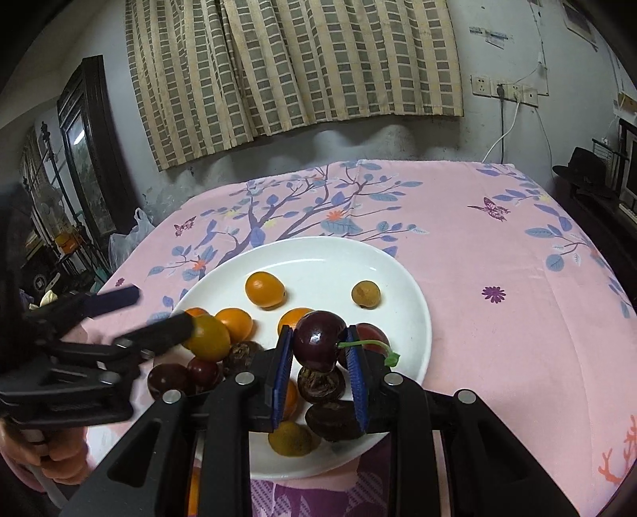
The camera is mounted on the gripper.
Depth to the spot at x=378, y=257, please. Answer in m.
0.24 meters

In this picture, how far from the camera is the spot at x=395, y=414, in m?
0.06 meters

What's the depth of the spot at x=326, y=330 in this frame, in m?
0.11 meters

